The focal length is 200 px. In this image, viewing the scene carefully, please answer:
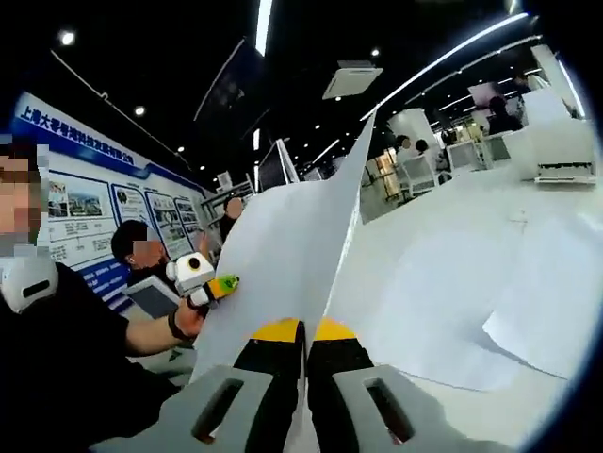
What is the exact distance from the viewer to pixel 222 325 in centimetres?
21.9

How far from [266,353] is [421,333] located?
154 mm

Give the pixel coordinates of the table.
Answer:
(471, 406)

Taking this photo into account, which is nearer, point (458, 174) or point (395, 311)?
point (395, 311)

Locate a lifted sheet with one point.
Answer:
(287, 246)

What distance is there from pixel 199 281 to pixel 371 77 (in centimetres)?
372.8

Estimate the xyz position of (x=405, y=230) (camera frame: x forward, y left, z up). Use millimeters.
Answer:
(422, -243, -3)

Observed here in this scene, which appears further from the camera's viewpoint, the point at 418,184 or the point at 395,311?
the point at 418,184

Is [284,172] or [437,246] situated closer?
[437,246]

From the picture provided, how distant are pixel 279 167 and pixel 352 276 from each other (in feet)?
1.671

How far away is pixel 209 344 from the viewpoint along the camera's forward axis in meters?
0.217

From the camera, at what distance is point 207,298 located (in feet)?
0.776

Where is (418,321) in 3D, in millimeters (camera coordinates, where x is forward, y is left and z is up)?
(161, -119, -93)

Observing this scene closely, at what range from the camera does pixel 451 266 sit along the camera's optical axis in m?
0.212

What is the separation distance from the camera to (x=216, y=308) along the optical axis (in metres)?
0.250

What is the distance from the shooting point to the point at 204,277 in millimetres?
317

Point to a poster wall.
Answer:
[104,198]

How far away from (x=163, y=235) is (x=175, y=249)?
0.331 metres

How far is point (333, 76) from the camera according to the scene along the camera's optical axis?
2343 mm

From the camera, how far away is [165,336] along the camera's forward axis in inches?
11.62
